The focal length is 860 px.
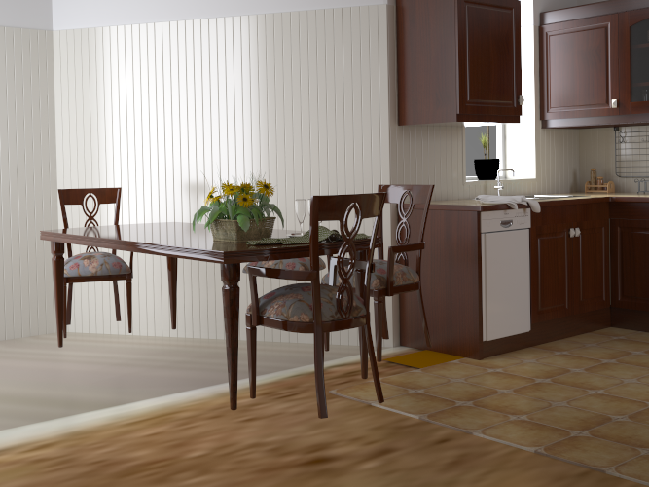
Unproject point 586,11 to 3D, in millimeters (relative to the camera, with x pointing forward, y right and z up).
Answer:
(5448, 1677, 1486)

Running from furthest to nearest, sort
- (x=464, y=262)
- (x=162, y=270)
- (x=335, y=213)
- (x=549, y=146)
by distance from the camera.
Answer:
1. (x=549, y=146)
2. (x=162, y=270)
3. (x=464, y=262)
4. (x=335, y=213)

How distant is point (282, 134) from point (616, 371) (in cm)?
223

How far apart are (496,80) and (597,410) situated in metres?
1.95

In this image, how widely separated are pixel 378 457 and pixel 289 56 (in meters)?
2.65

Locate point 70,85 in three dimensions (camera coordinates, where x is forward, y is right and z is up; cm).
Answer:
(544, -163, 101)

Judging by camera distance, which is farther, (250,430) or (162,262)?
(162,262)

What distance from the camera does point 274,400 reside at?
3894 mm

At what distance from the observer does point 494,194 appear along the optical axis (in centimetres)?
550

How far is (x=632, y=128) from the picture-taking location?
576 cm

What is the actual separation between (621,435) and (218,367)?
2.09 m

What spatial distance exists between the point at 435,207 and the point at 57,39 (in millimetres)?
2681

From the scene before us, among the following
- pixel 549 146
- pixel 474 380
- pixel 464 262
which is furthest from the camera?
pixel 549 146

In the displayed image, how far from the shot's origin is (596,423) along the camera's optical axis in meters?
3.46

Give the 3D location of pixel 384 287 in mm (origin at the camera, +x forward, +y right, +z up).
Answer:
(3703, 258, -187)

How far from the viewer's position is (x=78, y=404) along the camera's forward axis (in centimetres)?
389

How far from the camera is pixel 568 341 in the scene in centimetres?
500

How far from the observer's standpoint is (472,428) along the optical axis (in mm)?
3420

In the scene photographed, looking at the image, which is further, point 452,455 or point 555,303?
point 555,303

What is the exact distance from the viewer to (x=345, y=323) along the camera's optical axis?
2987mm

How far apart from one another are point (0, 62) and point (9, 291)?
143 cm

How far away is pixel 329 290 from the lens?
307cm

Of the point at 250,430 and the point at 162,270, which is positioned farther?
the point at 162,270
